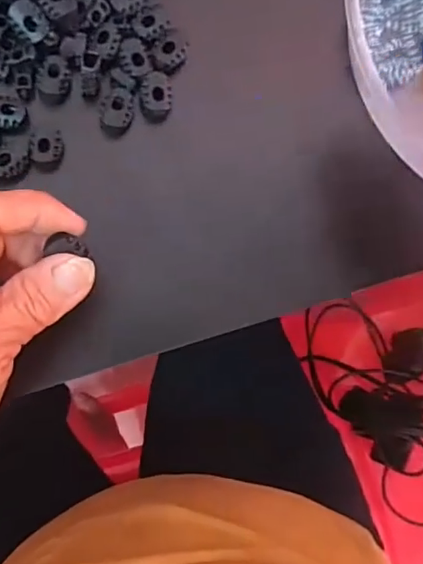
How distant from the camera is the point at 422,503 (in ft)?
1.938

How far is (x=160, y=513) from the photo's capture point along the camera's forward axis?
34.4 centimetres

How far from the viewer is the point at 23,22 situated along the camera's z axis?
0.869 ft

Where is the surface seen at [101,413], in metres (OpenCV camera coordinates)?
(-0.177, 0.208, 0.818)

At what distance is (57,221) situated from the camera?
20.3 centimetres

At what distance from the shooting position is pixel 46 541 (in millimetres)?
341

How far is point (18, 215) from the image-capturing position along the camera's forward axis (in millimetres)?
189

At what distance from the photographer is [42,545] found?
340 mm

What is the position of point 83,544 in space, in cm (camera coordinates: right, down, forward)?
(-8.2, 16.4, 32.4)

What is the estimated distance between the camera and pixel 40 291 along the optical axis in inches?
7.80

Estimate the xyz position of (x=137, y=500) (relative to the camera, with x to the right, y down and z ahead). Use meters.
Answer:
(-0.053, 0.152, 0.364)

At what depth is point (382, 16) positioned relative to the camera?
0.311m
